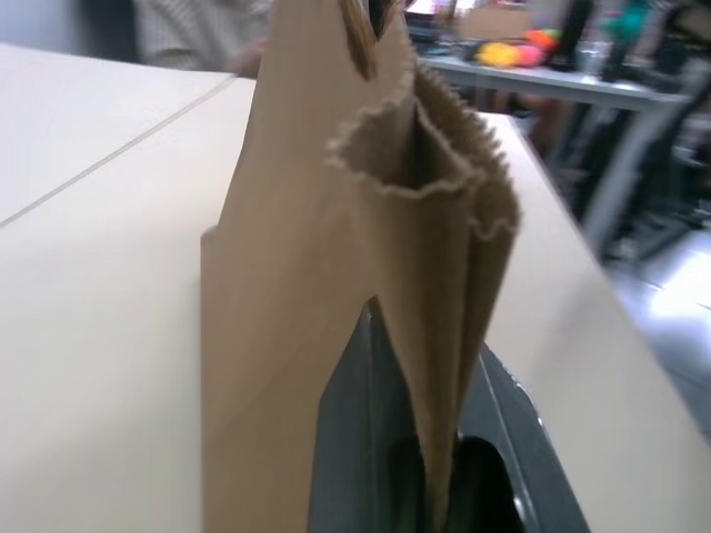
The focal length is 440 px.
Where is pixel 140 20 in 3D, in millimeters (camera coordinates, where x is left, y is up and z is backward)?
(442, 519, -902)

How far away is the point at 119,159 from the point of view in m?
0.394

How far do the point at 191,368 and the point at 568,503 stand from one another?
0.189 m

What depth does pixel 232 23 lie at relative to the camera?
0.919 metres

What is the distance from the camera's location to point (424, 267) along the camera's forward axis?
0.057 metres

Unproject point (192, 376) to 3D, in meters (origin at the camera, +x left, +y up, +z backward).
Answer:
(0.076, -0.051, -0.208)

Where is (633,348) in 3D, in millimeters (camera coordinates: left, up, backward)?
(-170, -48, -264)

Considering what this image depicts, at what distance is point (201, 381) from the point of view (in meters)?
0.204

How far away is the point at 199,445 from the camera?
0.175m

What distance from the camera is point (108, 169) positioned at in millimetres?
375

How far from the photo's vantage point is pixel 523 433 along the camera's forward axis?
0.063 m

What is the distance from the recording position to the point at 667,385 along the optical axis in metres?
0.241

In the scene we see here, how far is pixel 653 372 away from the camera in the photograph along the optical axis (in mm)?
249

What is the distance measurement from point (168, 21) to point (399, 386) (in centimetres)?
105.5
